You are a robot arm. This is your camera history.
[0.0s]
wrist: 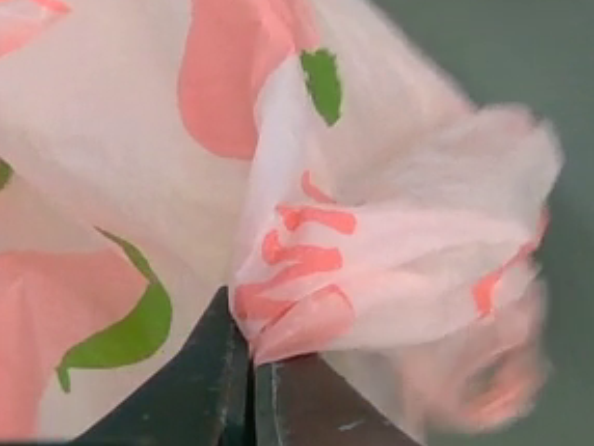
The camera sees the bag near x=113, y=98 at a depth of 18 cm.
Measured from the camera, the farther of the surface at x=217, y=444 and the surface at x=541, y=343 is the surface at x=541, y=343.
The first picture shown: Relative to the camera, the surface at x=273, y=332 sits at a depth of 12 cm.
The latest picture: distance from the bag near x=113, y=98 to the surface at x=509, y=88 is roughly 29 cm
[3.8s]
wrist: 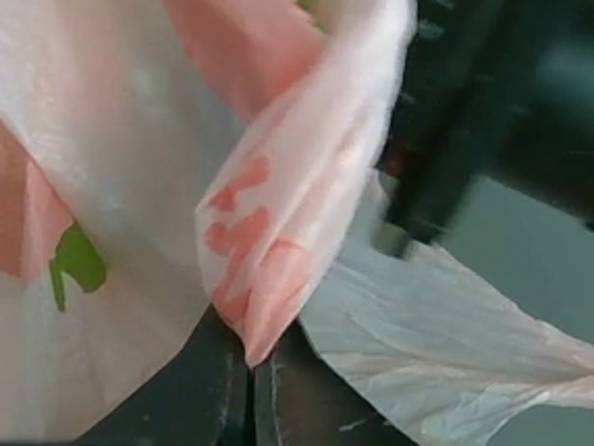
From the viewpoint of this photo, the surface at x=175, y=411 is 9 cm away.
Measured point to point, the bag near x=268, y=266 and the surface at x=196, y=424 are 3 cm apart.
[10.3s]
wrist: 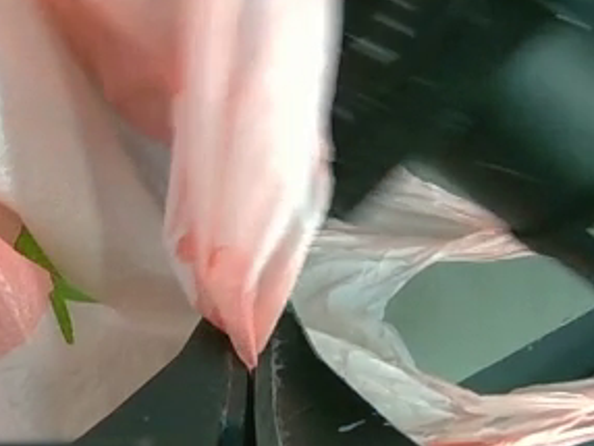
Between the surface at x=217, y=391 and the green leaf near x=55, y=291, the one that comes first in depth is the surface at x=217, y=391.
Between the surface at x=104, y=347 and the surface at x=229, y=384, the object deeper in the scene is the surface at x=104, y=347.
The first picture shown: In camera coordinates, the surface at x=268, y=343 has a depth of 11 cm.
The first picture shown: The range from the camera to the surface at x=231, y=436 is 8 cm.
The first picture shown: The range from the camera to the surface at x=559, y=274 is 39 cm.
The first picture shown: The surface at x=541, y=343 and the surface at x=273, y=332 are 29 cm apart.
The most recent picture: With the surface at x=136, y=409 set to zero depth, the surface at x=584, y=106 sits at 6 cm.
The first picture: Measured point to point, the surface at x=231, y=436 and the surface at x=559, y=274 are 34 cm apart.
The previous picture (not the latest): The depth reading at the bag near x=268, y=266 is 11 cm.
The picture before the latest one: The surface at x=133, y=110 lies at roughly 18 cm from the camera.
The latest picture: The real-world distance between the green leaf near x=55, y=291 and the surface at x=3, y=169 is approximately 3 cm.
